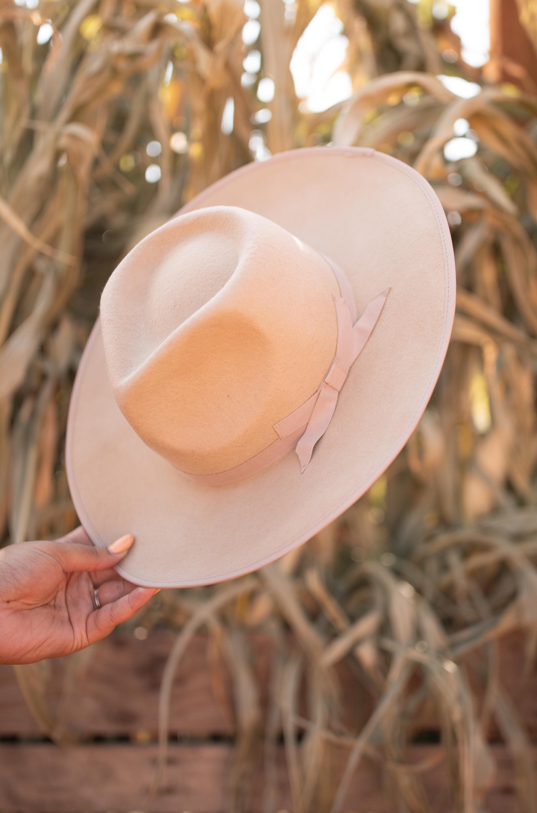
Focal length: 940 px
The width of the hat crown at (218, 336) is 0.165 m.
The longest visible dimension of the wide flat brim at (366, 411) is 0.370 m.
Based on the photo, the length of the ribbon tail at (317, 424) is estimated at 0.065 m.
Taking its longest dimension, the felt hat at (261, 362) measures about 0.361 m.
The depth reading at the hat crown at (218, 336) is 0.637 m.
